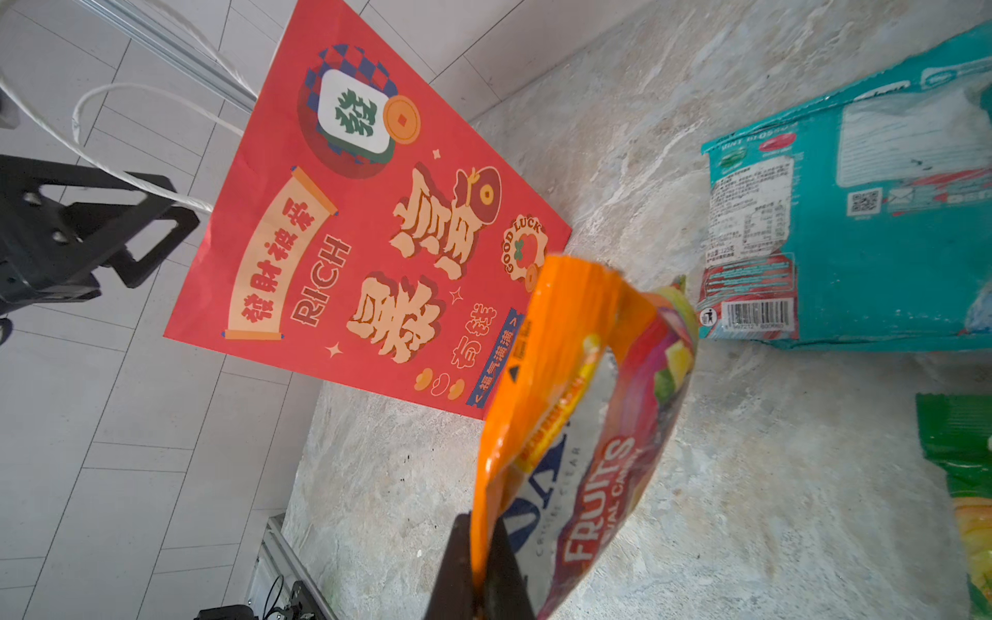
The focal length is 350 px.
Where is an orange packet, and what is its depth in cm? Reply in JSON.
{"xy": [563, 429], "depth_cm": 8.3}
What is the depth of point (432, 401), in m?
0.311
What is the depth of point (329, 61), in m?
0.193
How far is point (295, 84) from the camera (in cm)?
18.7
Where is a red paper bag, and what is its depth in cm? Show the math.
Position in the image: (349, 225)
Opposite edges: (328, 380), (441, 98)
Size in pixels = sqrt((441 - 328)**2 + (380 - 98)**2) = 304 px
Actual size ~ 20.1 cm
Distance from the camera = focal length * actual size / size in pixels = 350 * 20.1 / 304 = 23.1 cm
